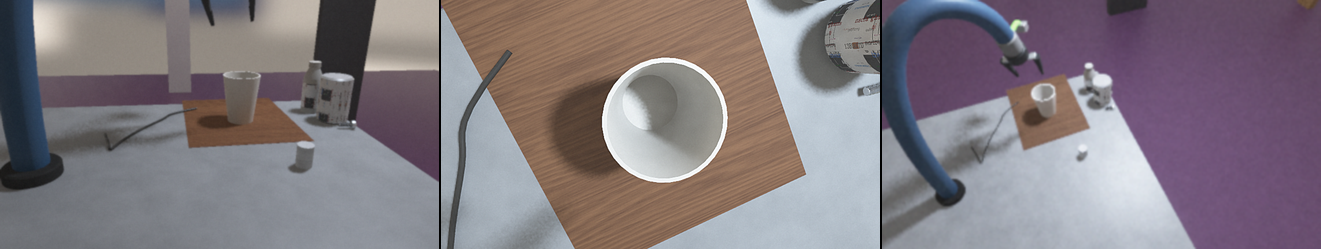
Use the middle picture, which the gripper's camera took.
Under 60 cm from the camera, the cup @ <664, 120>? Yes.
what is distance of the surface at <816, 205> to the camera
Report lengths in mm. 393
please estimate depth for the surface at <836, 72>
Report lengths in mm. 366
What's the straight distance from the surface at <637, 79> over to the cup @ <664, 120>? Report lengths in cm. 4.8
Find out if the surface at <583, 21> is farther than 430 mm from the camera No.
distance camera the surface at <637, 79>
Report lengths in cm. 33.6
